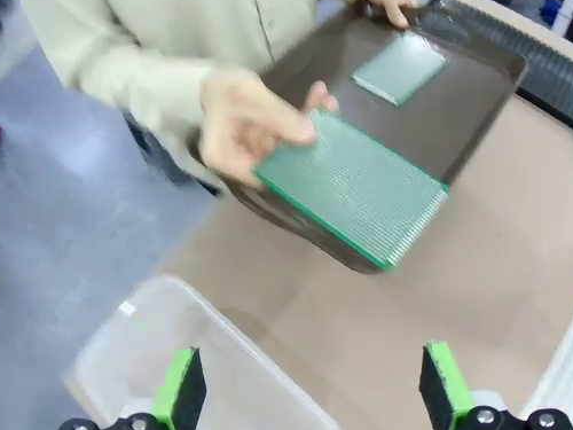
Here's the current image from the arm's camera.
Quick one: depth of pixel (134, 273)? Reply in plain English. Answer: I'd estimate 1602 millimeters.
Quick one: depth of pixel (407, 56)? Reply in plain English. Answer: I'd estimate 523 millimeters.
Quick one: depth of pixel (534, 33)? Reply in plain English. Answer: I'd estimate 756 millimeters.
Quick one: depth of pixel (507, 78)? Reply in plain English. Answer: I'd estimate 491 millimeters.
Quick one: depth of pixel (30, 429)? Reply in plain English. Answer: I'd estimate 1343 millimeters.
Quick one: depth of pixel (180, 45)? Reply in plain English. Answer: I'd estimate 515 millimeters.
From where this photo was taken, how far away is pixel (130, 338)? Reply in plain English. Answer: 599 millimeters or so.
